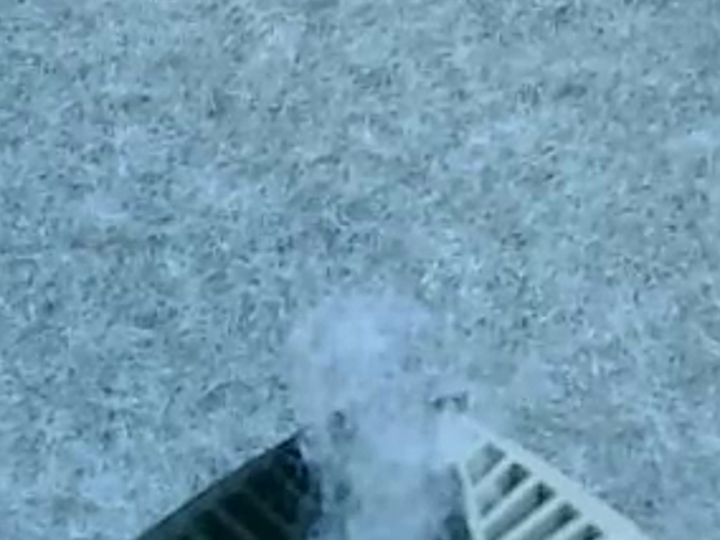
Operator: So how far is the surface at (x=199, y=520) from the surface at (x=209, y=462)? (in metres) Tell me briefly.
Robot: Somewhere around 0.058 m.
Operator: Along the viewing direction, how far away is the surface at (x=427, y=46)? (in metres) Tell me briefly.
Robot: About 0.171 m from the camera.
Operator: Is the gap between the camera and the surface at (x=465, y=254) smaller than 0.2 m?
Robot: Yes.
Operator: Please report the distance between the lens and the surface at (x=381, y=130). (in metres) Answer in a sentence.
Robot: That's 0.171 m.
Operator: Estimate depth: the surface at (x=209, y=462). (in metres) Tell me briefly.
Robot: Roughly 0.169 m from the viewpoint.
